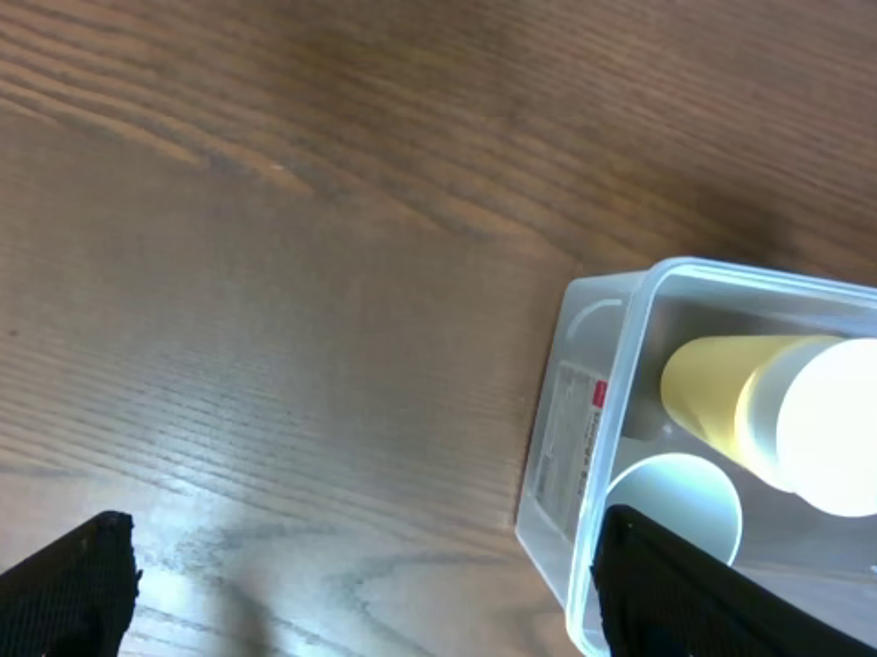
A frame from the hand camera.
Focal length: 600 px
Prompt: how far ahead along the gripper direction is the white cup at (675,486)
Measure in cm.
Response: 15.2 cm from the fingertips.

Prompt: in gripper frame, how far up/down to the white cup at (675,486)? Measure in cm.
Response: Go 12.1 cm down.

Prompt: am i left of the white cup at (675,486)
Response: yes

